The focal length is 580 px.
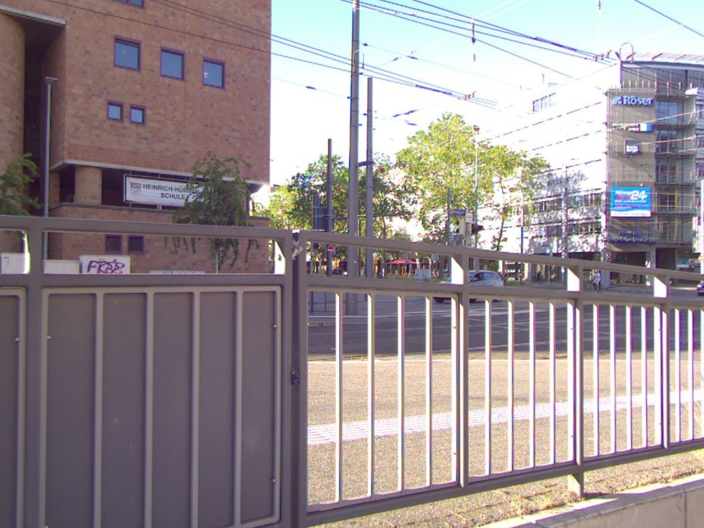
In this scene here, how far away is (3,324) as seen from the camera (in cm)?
953

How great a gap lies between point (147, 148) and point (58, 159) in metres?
4.59

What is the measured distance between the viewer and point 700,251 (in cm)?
6893

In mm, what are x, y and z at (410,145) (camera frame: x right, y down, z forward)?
(7301, -14617, 75874)

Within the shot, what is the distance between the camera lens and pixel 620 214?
235 feet

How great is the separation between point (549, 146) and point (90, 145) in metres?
64.6

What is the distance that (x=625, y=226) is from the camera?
70045mm

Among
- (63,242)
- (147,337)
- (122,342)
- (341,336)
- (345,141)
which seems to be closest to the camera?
(122,342)

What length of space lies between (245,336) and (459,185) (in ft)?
190

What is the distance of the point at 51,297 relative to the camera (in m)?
12.5

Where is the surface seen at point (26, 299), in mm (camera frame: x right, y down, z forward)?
(-7341, 766, 12169)

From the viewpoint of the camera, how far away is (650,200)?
236 ft

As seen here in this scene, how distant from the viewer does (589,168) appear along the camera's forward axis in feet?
239

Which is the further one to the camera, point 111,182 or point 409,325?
point 111,182

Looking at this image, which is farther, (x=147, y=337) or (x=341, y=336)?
(x=341, y=336)

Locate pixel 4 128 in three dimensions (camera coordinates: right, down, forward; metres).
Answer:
(-16.65, -6.27, 25.64)

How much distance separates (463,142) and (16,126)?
50.5m

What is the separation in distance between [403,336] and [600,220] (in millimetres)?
65948

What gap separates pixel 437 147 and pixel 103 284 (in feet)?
191

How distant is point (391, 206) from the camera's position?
61092 millimetres

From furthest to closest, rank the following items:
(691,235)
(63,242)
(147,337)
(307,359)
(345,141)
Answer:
(691,235) → (63,242) → (345,141) → (147,337) → (307,359)

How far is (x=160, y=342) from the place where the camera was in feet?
31.3

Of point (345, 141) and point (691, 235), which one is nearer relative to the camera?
point (345, 141)
